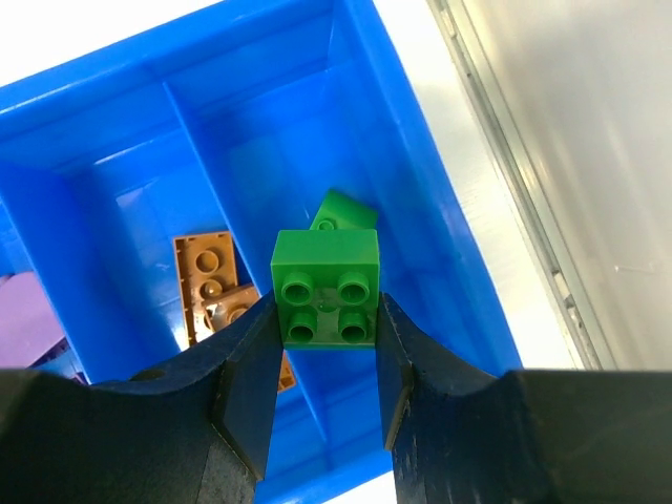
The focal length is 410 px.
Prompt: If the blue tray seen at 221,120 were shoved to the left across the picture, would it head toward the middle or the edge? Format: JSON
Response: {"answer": "the edge"}

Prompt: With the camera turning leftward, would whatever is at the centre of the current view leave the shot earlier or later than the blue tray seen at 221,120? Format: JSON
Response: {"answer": "earlier"}

